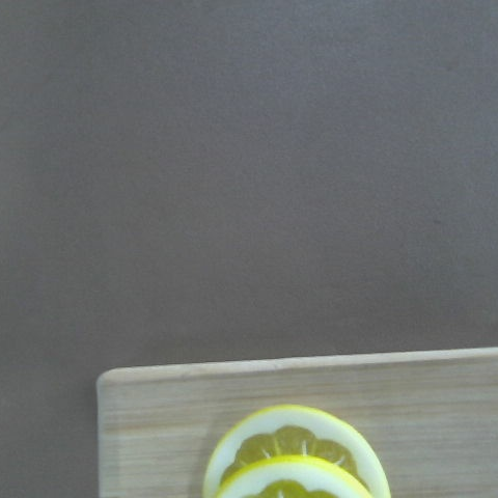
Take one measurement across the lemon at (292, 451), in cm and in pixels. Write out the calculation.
Physical span ≈ 5.1 cm
Edges: (214, 451), (372, 451)
Span in pixels = 372 − 214 = 158 px
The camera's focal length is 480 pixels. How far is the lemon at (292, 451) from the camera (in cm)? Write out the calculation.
Depth = focal length × physical span ÷ span in pixels = 480 × 5.1 ÷ 158 = 15.5 cm
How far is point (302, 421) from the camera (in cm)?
15.5
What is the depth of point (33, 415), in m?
0.191
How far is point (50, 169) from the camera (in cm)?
20.4
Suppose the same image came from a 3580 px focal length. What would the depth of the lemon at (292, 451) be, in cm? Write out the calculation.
Depth = focal length × physical span ÷ span in pixels = 3580 × 5.1 ÷ 158 = 115.6 cm
